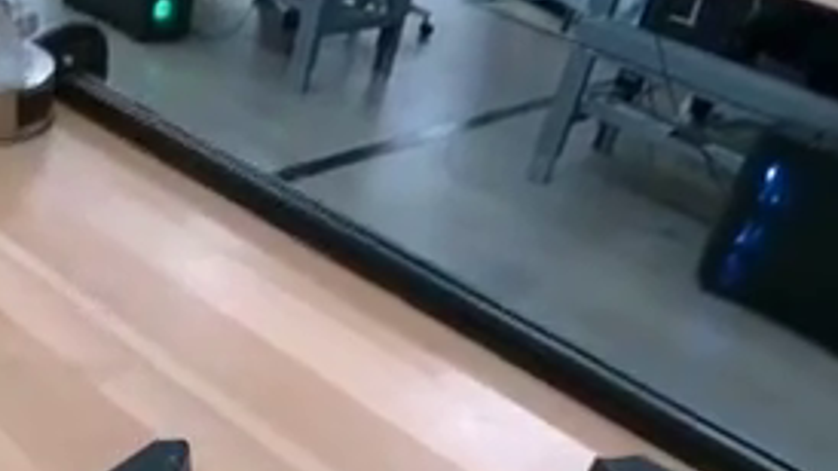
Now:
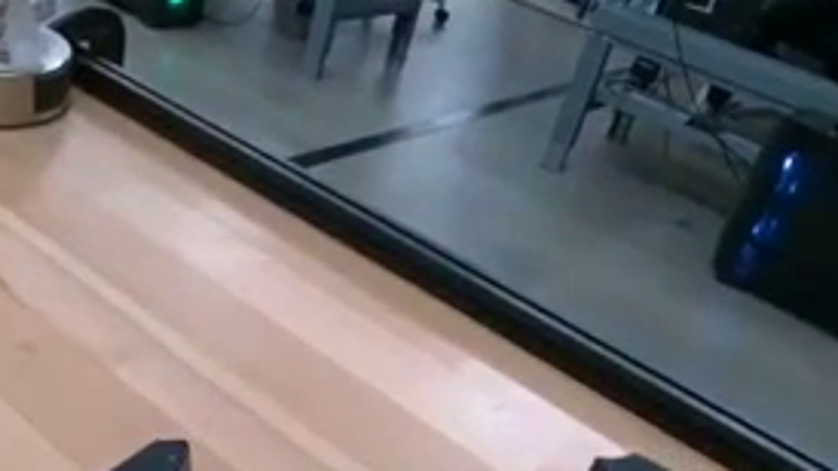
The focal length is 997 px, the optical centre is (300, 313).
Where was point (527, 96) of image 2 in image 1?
[512, 108]
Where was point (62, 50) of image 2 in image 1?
[46, 65]
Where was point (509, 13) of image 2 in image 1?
[493, 26]
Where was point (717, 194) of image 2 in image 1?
[701, 204]
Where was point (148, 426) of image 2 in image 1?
[131, 441]
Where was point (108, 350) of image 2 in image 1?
[90, 364]
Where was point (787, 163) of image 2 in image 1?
[770, 174]
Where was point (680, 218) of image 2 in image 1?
[665, 228]
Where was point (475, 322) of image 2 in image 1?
[458, 334]
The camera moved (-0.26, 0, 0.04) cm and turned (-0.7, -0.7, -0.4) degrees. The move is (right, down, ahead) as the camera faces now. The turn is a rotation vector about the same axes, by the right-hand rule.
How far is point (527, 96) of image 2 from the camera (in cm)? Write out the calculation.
Match in image 1: (512, 108)
Lens distortion: small
Corrected for the turn = (512, 108) rotated by (0.7, 0.7, 0.4) degrees = (527, 96)
Parallax in x = 527 - 527 = 0 px, too small to triangulate
Depth ≈ 392.1 cm
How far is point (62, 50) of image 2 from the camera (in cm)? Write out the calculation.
Match in image 1: (46, 65)
Lens distortion: small
Corrected for the turn = (46, 65) rotated by (0.7, 0.7, 0.4) degrees = (60, 51)
Parallax in x = 60 - 62 = -2 px, too small to triangulate
Depth ≈ 64.0 cm
